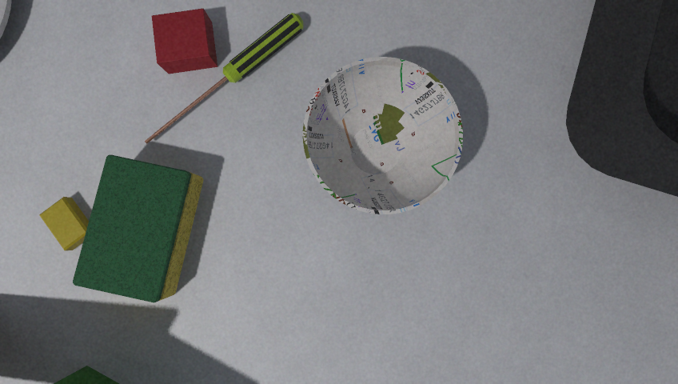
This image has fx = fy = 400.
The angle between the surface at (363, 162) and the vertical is 90 degrees.
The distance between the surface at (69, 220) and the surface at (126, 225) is 6.0cm.
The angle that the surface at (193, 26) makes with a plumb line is 90 degrees.
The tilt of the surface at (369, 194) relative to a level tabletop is 56 degrees.
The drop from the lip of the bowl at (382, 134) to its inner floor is 5.3cm.
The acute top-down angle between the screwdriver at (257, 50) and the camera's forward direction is 48 degrees.
